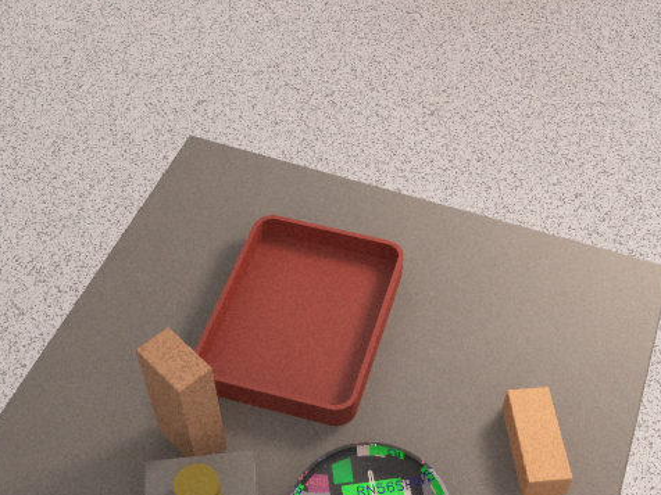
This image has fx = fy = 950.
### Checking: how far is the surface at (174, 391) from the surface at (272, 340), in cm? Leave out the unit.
18

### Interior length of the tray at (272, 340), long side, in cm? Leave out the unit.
19

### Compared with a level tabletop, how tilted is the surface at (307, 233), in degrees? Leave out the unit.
88

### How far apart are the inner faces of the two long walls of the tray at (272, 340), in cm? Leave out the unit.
14

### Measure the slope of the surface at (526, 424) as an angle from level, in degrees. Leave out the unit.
0

